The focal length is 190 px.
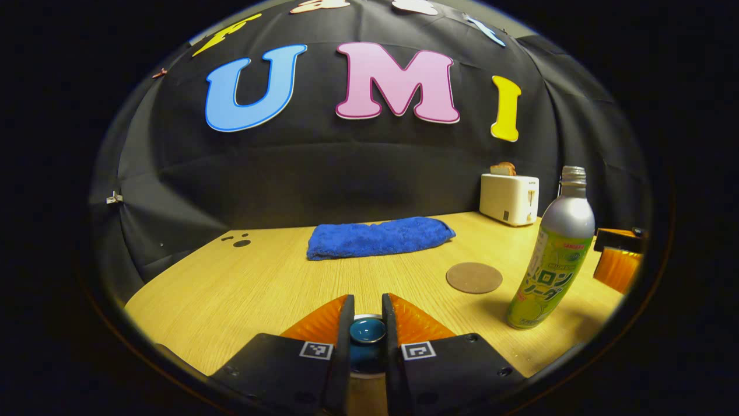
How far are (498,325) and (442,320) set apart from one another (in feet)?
0.247

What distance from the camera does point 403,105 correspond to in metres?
0.461

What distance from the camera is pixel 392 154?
1.700 feet

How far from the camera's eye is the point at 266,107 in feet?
1.253

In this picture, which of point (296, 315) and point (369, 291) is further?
point (369, 291)

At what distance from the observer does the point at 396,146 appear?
1.675 ft

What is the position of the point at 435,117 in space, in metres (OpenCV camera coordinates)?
(0.198, -0.310, 0.484)

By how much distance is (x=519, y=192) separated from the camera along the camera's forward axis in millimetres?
418

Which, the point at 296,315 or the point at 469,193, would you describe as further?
the point at 469,193

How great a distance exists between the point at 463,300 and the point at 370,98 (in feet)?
1.810

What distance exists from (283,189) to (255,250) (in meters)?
0.210

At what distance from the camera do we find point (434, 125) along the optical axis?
497 mm

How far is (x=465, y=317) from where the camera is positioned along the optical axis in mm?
171

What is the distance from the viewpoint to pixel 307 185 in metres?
0.517

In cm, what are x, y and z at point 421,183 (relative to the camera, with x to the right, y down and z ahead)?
(16.2, -8.7, 56.8)

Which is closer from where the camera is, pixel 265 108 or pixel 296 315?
pixel 296 315

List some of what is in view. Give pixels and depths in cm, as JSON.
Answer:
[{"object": "white toaster", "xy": [510, 199], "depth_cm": 45.4}, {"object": "table", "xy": [229, 289], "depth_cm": 23.2}, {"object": "folded blue towel", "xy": [378, 237], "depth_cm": 43.4}, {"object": "teacup lid", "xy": [367, 331], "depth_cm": 9.4}, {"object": "round brown coaster", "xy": [474, 278], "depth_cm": 24.7}]

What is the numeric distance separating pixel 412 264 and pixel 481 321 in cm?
18.9
